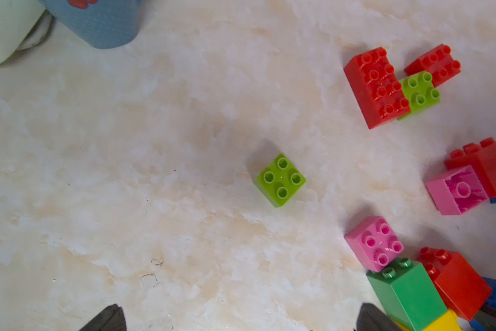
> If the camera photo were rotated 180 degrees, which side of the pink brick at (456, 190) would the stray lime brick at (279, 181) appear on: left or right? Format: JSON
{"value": "right"}
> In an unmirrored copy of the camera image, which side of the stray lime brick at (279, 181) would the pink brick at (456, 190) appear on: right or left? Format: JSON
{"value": "right"}
